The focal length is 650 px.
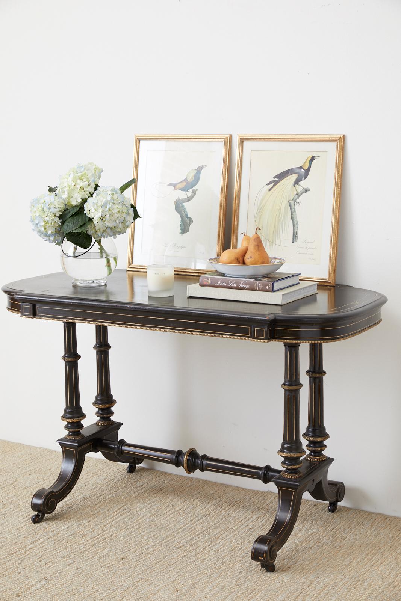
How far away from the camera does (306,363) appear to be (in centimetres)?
258

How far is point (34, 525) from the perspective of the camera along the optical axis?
241cm

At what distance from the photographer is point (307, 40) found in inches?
94.7

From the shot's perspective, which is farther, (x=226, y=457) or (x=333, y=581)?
(x=226, y=457)

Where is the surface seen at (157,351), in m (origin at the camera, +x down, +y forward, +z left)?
(0.23, 2.87, 0.19)

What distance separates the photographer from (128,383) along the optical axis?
116 inches

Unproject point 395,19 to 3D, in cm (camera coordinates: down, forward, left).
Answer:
(-98, 227, -68)

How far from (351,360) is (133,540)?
1.04 meters

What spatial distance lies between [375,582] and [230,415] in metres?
0.92

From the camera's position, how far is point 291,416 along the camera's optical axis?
2131 millimetres

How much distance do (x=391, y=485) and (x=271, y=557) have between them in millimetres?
665

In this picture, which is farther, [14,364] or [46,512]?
[14,364]

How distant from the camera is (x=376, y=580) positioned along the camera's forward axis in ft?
6.68

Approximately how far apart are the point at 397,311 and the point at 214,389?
0.84 meters

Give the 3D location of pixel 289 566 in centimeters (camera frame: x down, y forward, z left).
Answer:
(87, 212, -29)

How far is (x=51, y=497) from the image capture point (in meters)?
2.47

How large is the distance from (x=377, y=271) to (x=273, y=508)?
1003mm

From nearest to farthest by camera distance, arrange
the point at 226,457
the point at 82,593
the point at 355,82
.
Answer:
the point at 82,593 < the point at 355,82 < the point at 226,457

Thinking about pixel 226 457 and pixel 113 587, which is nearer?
pixel 113 587

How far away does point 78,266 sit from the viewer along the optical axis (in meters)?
2.35

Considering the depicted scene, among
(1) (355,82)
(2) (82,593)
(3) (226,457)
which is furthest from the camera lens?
(3) (226,457)

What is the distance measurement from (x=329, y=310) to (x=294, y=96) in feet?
3.13

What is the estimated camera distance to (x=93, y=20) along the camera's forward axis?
2805 millimetres
